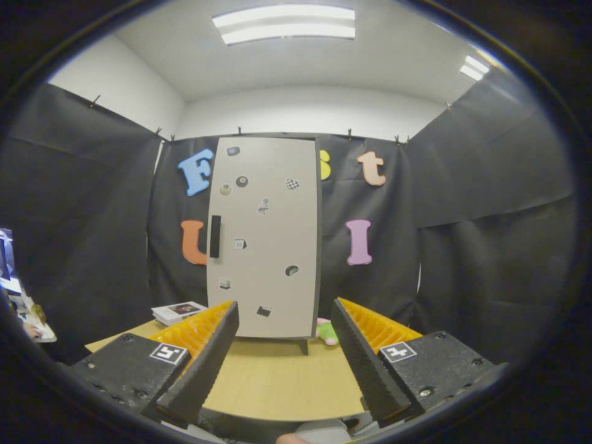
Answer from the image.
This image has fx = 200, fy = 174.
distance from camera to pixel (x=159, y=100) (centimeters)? Depth: 130.3 cm.
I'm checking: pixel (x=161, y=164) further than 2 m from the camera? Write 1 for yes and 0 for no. 0
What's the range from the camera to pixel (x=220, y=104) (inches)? It's about 67.4 in away.
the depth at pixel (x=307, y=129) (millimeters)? The camera is 1536 mm from pixel (x=307, y=129).
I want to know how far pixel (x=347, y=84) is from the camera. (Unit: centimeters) Somewhere near 162.6 cm.
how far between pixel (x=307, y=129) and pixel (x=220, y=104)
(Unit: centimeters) Close to 110.9 cm.
